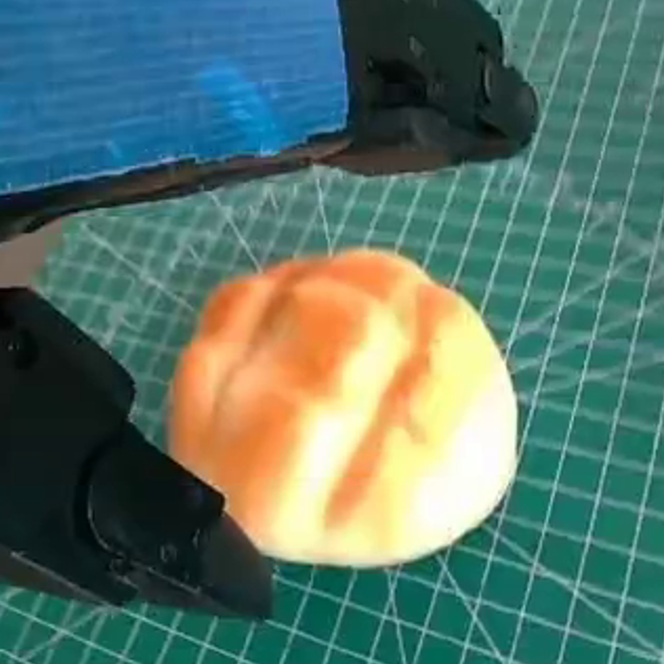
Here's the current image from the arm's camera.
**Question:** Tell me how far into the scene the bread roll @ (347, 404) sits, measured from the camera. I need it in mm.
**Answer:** Around 167 mm.

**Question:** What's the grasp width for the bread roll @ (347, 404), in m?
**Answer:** Around 0.076 m.

